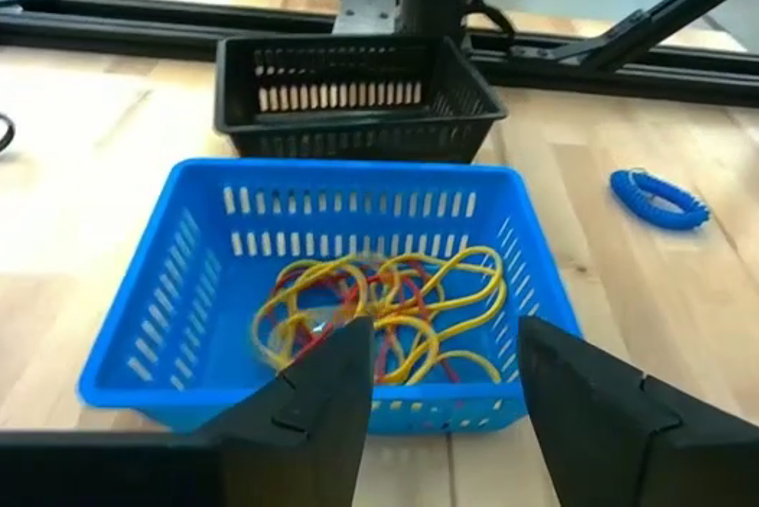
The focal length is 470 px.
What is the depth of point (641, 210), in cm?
29.1
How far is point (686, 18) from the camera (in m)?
0.36
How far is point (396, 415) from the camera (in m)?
0.16
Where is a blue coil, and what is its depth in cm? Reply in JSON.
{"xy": [638, 187], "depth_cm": 30.7}
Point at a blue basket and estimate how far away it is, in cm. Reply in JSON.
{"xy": [253, 215], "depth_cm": 21.4}
